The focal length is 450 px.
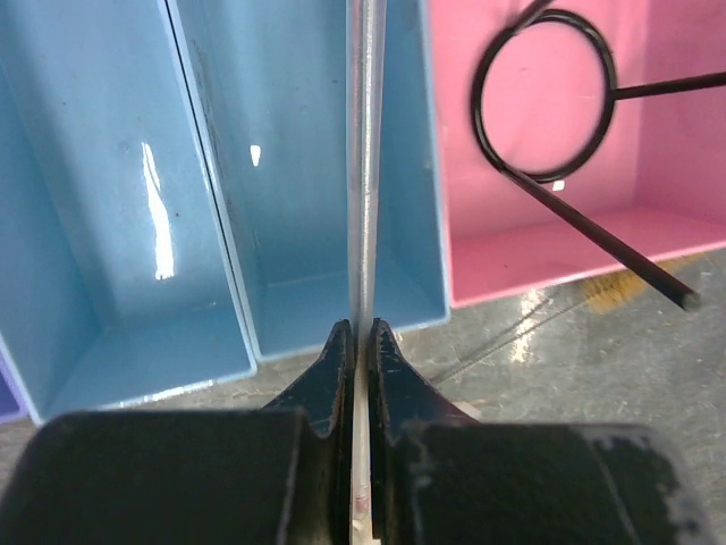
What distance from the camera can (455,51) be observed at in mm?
208

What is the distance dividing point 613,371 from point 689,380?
0.238 feet

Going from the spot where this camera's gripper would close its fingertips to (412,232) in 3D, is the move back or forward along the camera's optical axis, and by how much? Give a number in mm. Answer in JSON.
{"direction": "forward", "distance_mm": 41}

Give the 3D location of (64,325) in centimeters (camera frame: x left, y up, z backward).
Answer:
(12.0, -2.0, -17.3)

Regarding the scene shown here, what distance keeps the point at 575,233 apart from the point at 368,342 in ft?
0.506

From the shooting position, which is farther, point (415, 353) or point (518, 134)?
point (415, 353)

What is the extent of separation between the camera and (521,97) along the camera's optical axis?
0.222 m

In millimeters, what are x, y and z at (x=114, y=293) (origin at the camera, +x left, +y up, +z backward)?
(119, -9, -205)

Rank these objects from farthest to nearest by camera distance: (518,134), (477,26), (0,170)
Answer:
(518,134) → (477,26) → (0,170)

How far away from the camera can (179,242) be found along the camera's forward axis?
0.674 feet

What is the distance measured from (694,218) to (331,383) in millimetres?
219

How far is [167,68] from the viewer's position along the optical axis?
7.17 inches

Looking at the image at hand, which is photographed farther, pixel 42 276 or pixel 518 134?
pixel 518 134

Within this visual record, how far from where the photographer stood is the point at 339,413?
0.075 meters

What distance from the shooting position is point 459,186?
0.230m

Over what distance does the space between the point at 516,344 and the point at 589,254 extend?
96 mm

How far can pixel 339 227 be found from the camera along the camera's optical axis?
0.220 m

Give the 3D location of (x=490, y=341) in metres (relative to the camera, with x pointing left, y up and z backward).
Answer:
(-0.074, -0.041, -0.271)

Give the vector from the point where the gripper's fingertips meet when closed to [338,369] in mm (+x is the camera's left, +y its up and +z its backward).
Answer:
(5, -2, 52)

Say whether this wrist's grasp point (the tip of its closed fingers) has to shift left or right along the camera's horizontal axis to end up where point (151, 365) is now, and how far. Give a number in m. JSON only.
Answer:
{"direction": "left", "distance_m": 0.084}

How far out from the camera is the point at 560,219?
0.248 meters

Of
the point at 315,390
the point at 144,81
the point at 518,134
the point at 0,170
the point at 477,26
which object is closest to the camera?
the point at 315,390

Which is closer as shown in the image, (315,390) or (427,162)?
(315,390)

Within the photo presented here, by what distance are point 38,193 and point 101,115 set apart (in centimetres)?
4.0

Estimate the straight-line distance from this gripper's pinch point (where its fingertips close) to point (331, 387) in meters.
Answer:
0.062

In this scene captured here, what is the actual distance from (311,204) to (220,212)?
77mm

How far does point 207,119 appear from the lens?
13.5 centimetres
